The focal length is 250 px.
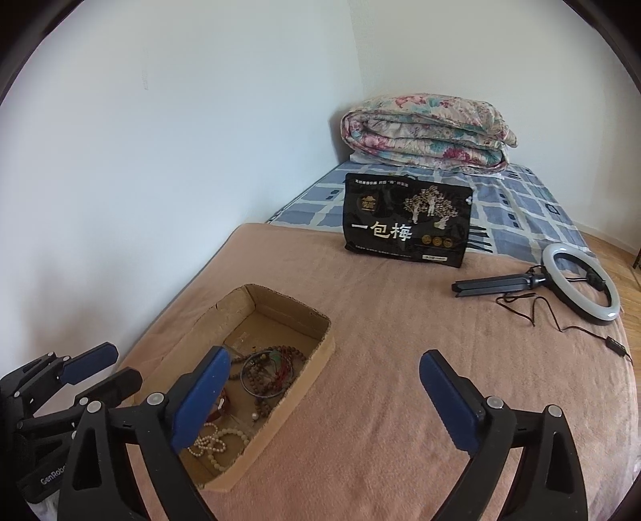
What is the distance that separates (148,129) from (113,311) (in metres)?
0.36

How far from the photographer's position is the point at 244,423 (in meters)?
0.26

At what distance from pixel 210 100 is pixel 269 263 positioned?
0.42 m

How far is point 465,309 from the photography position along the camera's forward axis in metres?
0.34

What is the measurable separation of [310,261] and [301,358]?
0.726 ft

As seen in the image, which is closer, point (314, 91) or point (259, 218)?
point (259, 218)

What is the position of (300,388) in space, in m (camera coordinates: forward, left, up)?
(0.258, 0.024, -0.124)

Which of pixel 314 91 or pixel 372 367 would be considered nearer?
pixel 372 367

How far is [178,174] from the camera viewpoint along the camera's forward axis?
42.0 centimetres

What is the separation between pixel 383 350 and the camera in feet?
1.04

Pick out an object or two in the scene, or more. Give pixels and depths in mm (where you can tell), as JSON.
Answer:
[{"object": "blue checked sheet", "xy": [517, 204], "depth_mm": 603}, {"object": "folded floral quilt", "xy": [425, 134], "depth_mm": 799}, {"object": "black snack bag", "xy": [407, 219], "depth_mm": 414}, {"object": "ring light", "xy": [581, 287]}]

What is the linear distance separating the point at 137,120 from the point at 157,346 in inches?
16.89

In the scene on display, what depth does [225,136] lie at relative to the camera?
497mm

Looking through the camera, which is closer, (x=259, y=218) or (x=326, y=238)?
(x=326, y=238)

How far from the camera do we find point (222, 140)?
493 millimetres

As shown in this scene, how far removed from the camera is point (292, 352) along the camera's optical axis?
0.33m

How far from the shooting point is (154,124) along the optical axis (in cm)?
32.7

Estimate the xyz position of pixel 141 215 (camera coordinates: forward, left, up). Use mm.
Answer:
(368, 347, 122)
